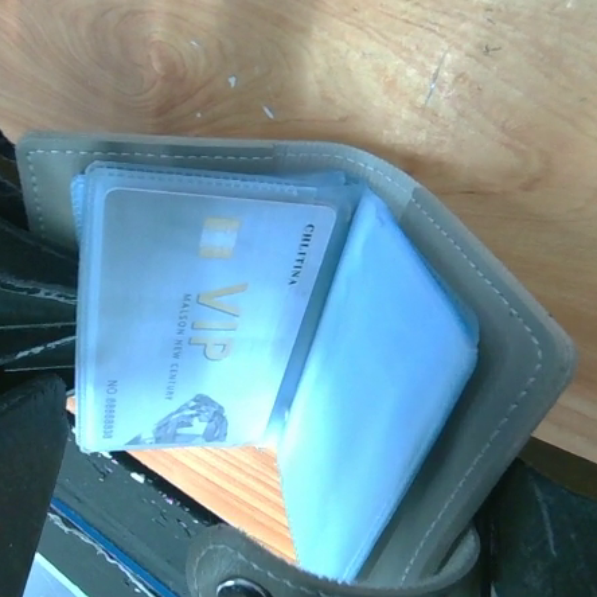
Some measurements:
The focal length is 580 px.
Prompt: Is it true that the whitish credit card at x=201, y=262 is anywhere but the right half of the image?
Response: Yes

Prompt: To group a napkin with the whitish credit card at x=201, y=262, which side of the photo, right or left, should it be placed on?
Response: Left

